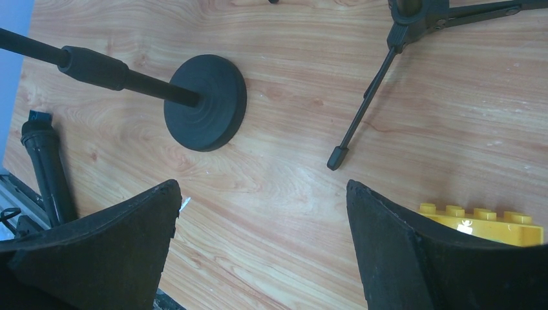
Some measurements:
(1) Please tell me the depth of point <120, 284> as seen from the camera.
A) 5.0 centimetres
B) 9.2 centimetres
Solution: B
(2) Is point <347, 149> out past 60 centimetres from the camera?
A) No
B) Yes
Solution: A
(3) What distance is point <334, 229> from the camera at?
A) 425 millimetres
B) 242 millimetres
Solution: B
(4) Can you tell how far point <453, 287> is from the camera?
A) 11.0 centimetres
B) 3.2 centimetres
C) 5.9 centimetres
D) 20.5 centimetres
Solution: C
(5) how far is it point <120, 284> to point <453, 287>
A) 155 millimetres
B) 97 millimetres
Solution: B
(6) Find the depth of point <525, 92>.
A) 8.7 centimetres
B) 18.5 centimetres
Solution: B
